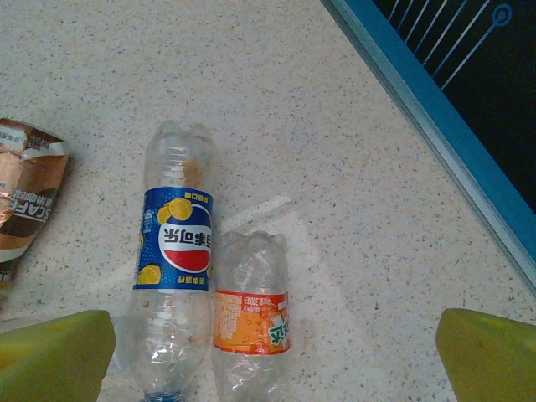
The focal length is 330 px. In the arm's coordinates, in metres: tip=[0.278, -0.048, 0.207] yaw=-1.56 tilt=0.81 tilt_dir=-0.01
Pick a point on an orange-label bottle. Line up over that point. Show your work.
Orange-label bottle: pixel (252, 322)
Spot straight below the gripper: (269, 325)
Error right in the image ≈ -0.012 m
Error up in the image ≈ 0.003 m
Image right, in the arm's axes = (cos(yaw), sin(yaw)) = (cos(-1.56), sin(-1.56)) = (0.011, -1.000)
Image up, in the arm's axes = (-sin(yaw), cos(yaw)) = (1.000, 0.011)
Move = error right × image right + error up × image up = -0.012 × (0.011, -1.000) + 0.003 × (1.000, 0.011) = (0.003, 0.012) m
New position = tip + move = (0.278, -0.048) + (0.003, 0.012) = (0.281, -0.036) m
Length of the move = √(0.003² + 0.012²) = 0.012 m
Lined up before moving (within 0.02 m)? 0.012 < 0.02, so yes
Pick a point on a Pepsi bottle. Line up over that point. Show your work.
Pepsi bottle: pixel (177, 252)
Spot straight below the gripper: (269, 325)
Error right in the image ≈ -0.067 m
Error up in the image ≈ 0.051 m
Image right, in the arm's axes = (cos(yaw), sin(yaw)) = (cos(-1.56), sin(-1.56)) = (0.011, -1.000)
Image up, in the arm's axes = (-sin(yaw), cos(yaw)) = (1.000, 0.011)
Move = error right × image right + error up × image up = -0.067 × (0.011, -1.000) + 0.051 × (1.000, 0.011) = (0.050, 0.068) m
New position = tip + move = (0.278, -0.048) + (0.050, 0.068) = (0.328, 0.020) m
Length of the move = √(0.050² + 0.068²) = 0.084 m
Lined up before moving (within 0.02 m)? 0.084 ≥ 0.02, so no
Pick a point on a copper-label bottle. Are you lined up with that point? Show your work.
Copper-label bottle: pixel (25, 202)
Spot straight below the gripper: (269, 325)
Error right in the image ≈ -0.199 m
Error up in the image ≈ 0.095 m
Image right, in the arm's axes = (cos(yaw), sin(yaw)) = (cos(-1.56), sin(-1.56)) = (0.011, -1.000)
Image up, in the arm's axes = (-sin(yaw), cos(yaw)) = (1.000, 0.011)
Move = error right × image right + error up × image up = -0.199 × (0.011, -1.000) + 0.095 × (1.000, 0.011) = (0.093, 0.200) m
New position = tip + move = (0.278, -0.048) + (0.093, 0.200) = (0.371, 0.152) m
Length of the move = √(0.093² + 0.200²) = 0.221 m
Lined up (within 0.02 m)? 0.221 ≥ 0.02, so no
